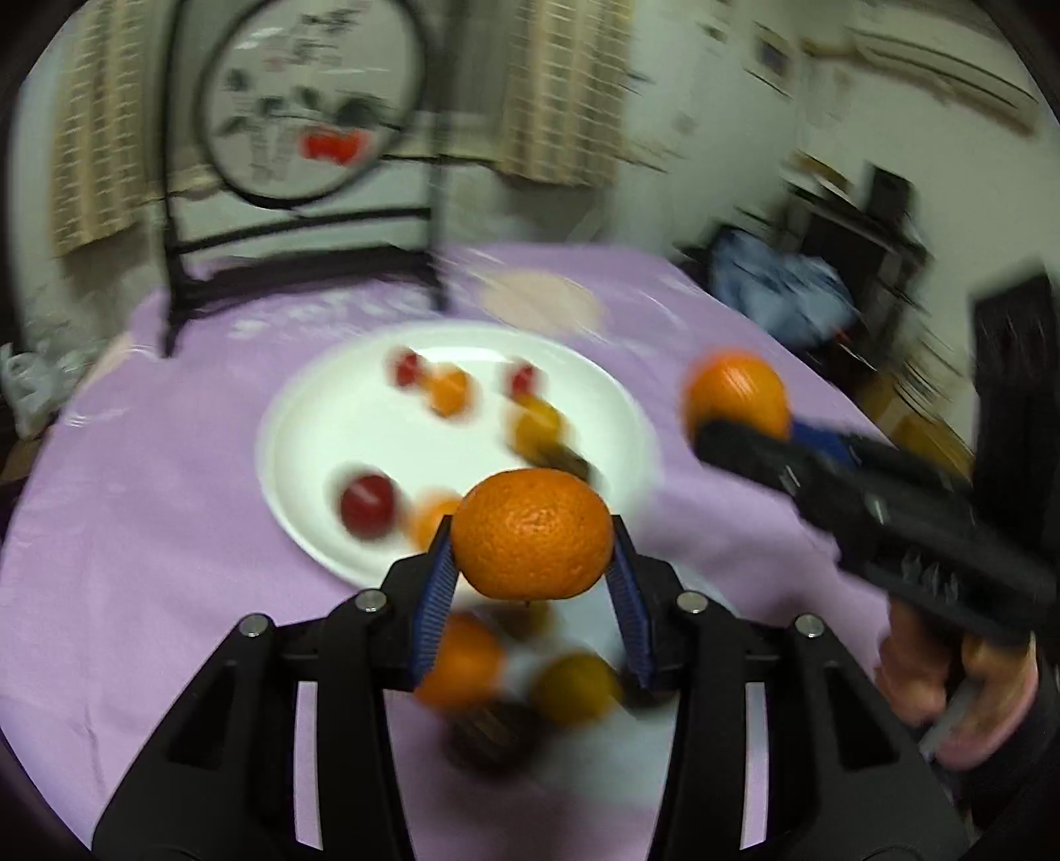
The white plate at (340, 420) stays put; if you carried the yellow fruit at (576, 689) there, would you move it right or left across the image?
Left.
Is the orange at (531, 533) positioned nearer to the camera than the red cherry tomato at (370, 497), or farther away from it? Answer with closer or farther.
Closer.
Toward which side of the frame must the orange at (531, 533) be moved to get to the white plate at (340, 420)? Say left or right.
Left.
So in this shot, is the red cherry tomato at (370, 497) right or left of the yellow fruit at (576, 689)?
Left.
